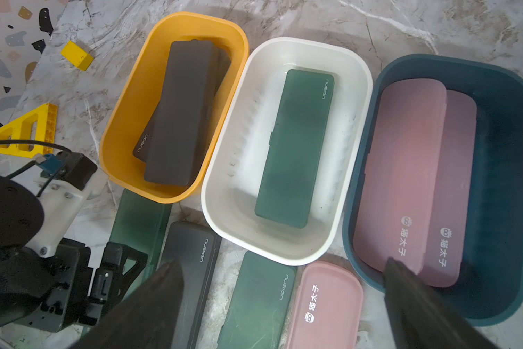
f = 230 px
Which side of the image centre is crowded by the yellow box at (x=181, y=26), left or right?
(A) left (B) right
(A) left

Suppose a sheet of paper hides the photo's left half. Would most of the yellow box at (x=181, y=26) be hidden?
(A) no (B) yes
(B) yes

